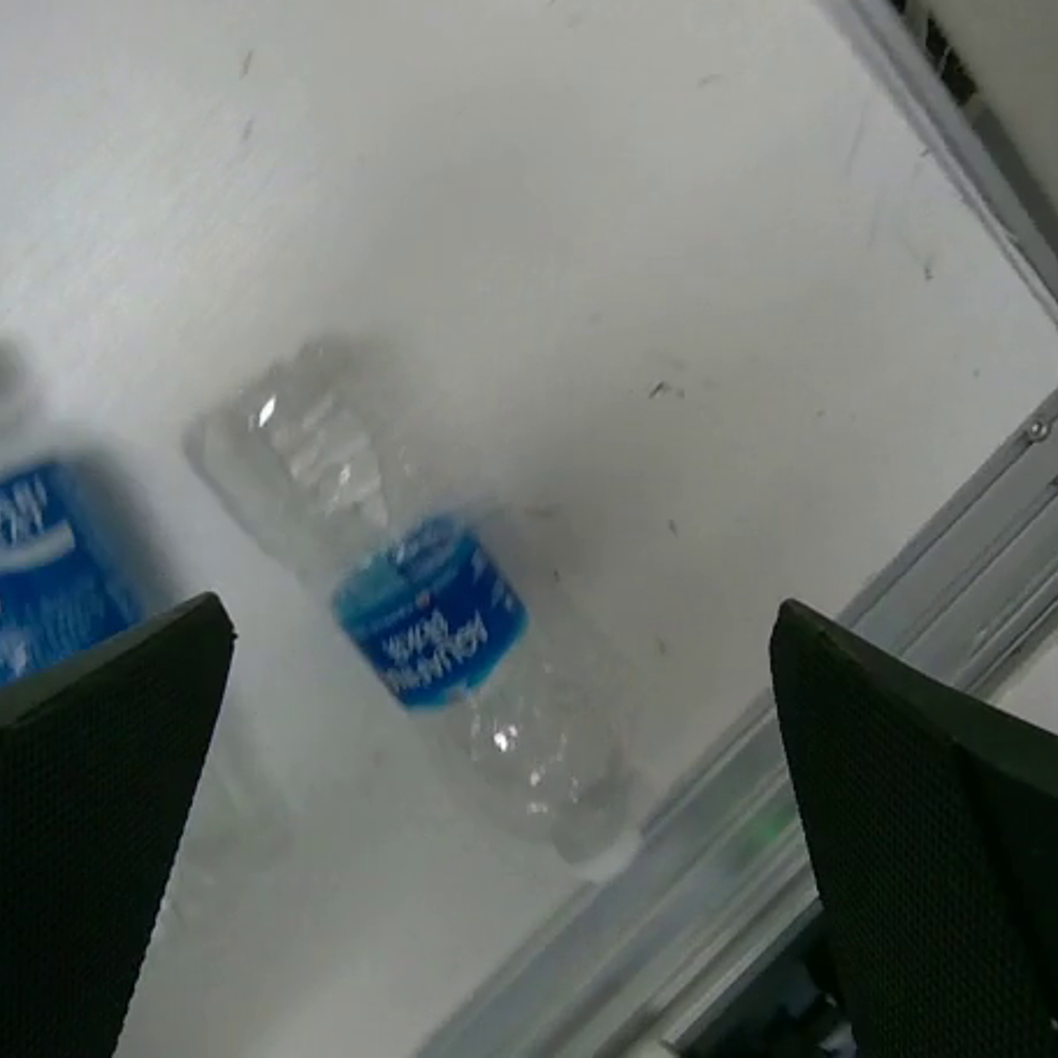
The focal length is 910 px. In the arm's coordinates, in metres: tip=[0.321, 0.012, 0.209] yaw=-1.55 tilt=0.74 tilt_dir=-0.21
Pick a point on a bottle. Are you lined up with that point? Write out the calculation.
Bottle: pixel (316, 472)
Spot straight below the gripper: (413, 467)
Gap right in the picture ≈ -0.036 m
Gap up in the picture ≈ -0.001 m
Picture right, in the arm's axes = (cos(yaw), sin(yaw)) = (cos(-1.55), sin(-1.55)) = (0.021, -1.000)
Picture up, in the arm's axes = (-sin(yaw), cos(yaw)) = (1.000, 0.021)
Move = gap right × picture right + gap up × picture up = -0.036 × (0.021, -1.000) + (-0.001) × (1.000, 0.021) = (-0.002, 0.036) m
Target = tip + move = (0.321, 0.012) + (-0.002, 0.036) = (0.319, 0.048) m
Distance to move = √((-0.002)² + 0.036²) = 0.036 m
Lined up (within 0.02 m)? 0.036 ≥ 0.02, so no
